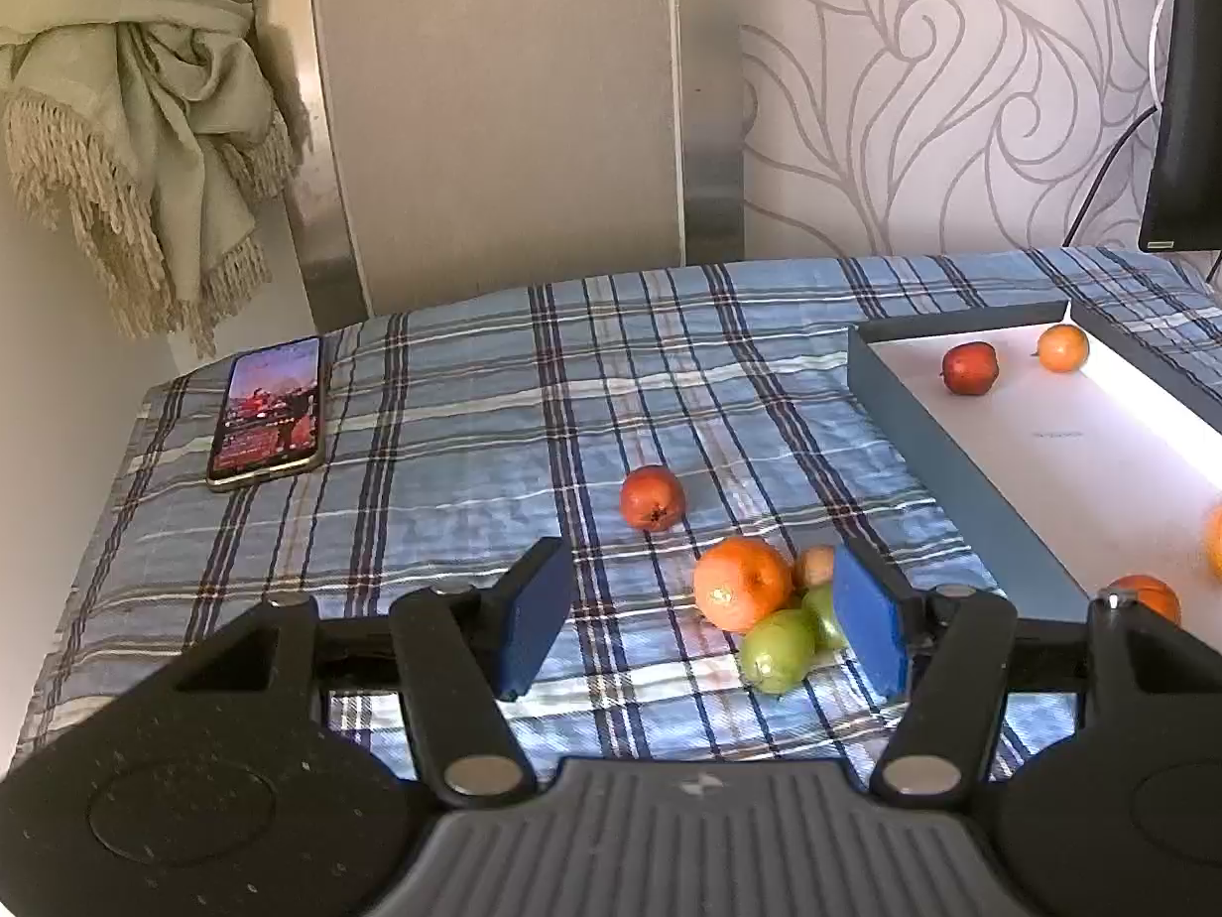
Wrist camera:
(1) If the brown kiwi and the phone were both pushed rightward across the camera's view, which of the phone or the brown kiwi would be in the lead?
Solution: the brown kiwi
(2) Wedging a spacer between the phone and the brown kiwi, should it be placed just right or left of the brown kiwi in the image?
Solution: left
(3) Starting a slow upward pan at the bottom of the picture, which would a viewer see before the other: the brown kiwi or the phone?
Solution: the brown kiwi
